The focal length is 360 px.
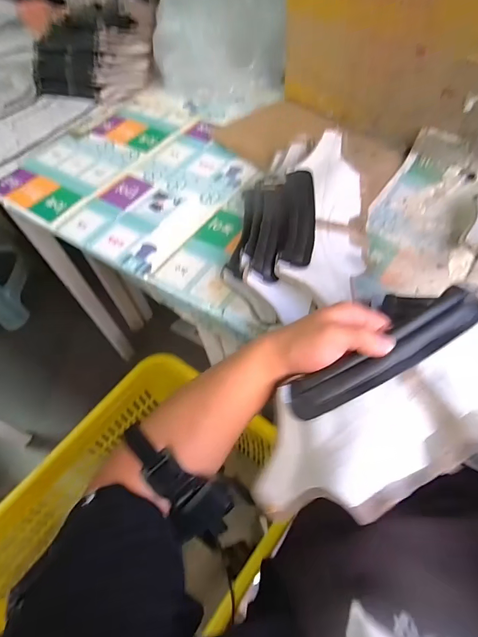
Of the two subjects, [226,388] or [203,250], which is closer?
[226,388]

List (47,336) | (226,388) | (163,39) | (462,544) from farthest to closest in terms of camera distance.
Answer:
(47,336) > (163,39) > (462,544) > (226,388)

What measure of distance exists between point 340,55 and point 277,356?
0.68 m

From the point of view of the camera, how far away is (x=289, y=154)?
0.68 metres

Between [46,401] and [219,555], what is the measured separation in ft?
2.62

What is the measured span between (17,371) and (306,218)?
1452 mm

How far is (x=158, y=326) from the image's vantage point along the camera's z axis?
1.52m

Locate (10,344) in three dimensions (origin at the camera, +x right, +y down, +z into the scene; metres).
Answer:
(-0.920, 0.107, 1.527)

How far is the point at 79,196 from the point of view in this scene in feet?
2.42

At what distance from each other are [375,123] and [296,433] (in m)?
0.69

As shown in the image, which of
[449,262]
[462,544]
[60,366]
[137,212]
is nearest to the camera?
[462,544]

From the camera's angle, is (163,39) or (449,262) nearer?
(449,262)

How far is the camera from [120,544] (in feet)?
0.92

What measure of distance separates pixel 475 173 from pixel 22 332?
1612 mm

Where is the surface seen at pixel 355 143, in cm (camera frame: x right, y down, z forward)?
(24.4, -36.4, 74.3)

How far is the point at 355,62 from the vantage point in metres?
0.70

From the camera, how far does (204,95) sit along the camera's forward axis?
36.00 inches

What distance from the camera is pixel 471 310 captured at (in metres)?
0.37

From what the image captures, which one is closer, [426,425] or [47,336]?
[426,425]

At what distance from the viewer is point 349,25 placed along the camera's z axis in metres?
0.66

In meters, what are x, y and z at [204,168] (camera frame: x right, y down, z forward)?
(-0.070, -0.312, 0.762)

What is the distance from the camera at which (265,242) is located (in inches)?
21.43

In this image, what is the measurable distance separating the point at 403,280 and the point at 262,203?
264 millimetres
